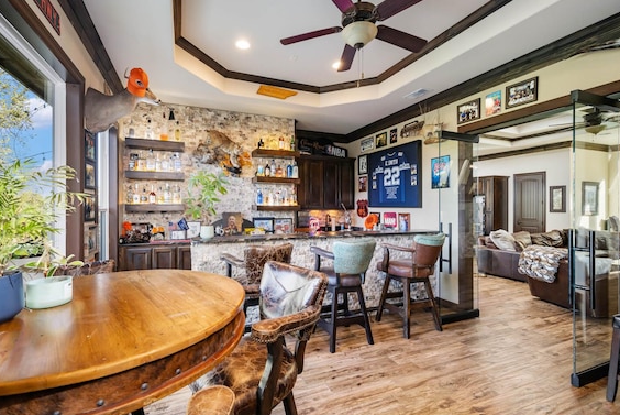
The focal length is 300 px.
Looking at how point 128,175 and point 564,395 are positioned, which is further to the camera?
point 128,175

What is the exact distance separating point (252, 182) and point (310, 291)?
3.99 m

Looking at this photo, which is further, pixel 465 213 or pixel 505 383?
pixel 465 213

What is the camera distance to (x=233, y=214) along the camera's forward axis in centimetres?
518

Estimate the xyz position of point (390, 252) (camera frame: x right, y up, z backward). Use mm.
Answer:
(1009, -562, -3889)

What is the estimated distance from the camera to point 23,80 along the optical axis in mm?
1935

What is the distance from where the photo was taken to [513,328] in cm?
358

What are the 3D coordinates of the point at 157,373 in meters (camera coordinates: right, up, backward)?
(-0.40, -0.43, -0.78)

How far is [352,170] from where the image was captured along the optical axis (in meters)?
6.72

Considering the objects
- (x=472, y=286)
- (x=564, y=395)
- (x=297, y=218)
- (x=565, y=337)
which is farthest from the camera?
(x=297, y=218)

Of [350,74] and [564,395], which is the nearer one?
[564,395]

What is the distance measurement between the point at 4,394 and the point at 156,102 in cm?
298

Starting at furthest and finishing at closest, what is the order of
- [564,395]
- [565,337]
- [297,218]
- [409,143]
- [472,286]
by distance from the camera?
1. [297,218]
2. [409,143]
3. [472,286]
4. [565,337]
5. [564,395]

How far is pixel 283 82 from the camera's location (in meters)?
4.47

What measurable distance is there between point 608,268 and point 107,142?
18.7ft

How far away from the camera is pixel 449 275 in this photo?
415cm

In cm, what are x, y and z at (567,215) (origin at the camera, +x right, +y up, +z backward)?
(581, -16, -718)

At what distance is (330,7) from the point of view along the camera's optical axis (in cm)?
276

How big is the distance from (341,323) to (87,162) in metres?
2.92

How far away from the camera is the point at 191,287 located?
1.33 m

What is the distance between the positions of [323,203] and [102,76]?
4327 millimetres

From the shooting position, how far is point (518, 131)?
6.62m

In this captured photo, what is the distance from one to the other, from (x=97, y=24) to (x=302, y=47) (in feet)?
6.70
